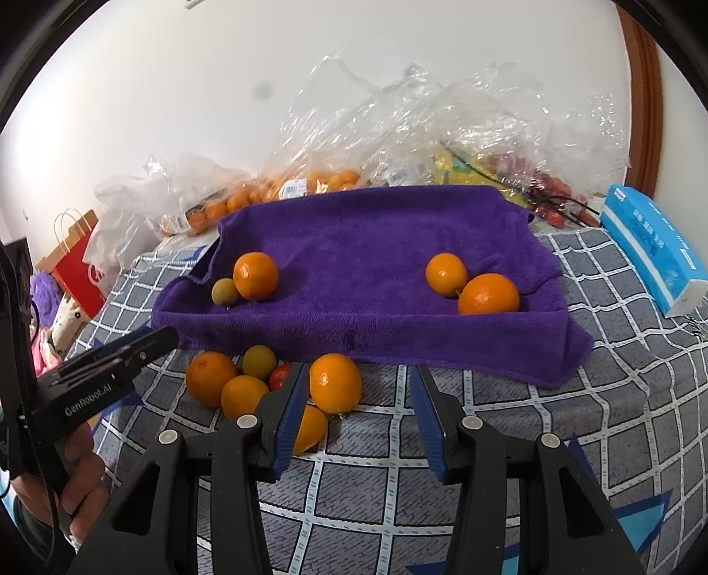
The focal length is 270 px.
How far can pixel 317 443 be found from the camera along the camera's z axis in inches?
5.68

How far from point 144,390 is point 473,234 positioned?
354 mm

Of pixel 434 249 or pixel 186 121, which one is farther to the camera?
pixel 186 121

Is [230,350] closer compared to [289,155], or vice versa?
[230,350]

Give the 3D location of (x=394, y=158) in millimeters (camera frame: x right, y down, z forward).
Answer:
(49, -191, 328)

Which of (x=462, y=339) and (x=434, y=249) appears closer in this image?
(x=462, y=339)

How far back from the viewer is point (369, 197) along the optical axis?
0.306 m

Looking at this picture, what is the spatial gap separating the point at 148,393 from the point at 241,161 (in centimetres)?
44.0

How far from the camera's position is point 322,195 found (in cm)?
31.8

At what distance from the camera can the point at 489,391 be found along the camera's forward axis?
146 mm

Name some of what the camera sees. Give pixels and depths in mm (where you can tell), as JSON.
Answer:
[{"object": "small red fruit", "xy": [279, 375]}, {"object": "red paper bag", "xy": [80, 270]}, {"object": "purple towel", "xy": [375, 238], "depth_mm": 281}, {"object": "small green fruit", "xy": [225, 290], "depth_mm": 230}, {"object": "orange", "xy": [255, 275], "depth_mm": 220}, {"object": "blue tissue box", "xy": [650, 252]}]

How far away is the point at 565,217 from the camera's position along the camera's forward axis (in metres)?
0.250

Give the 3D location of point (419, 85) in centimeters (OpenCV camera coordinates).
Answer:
(9.0, -32.3, 30.6)

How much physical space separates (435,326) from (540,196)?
26.0 cm

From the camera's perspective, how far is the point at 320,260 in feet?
0.883

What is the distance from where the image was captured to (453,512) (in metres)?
0.101

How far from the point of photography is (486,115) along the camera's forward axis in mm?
240

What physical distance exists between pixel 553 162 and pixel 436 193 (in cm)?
18.8
